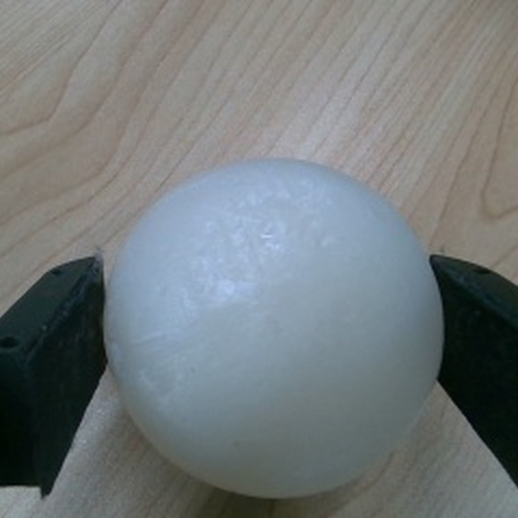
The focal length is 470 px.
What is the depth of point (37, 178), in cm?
13.2
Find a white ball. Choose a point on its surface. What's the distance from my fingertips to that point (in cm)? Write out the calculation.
Where the fingertips would meet: at (256, 290), depth ≈ 11.4 cm
White ball: at (275, 307), depth ≈ 7.0 cm
Forward = object depth - fingertip depth = 7.0 - 11.4 = -4.4 cm
Right of the fingertips ≈ -0.1 cm
Down from the fingertips ≈ 0.0 cm
Straight-line distance = √(forward² + right² + down²) = √((-4.4)² + (-0.1)² + 0.0²) = 4.4 cm
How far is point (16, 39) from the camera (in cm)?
14.6
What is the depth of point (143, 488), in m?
0.109
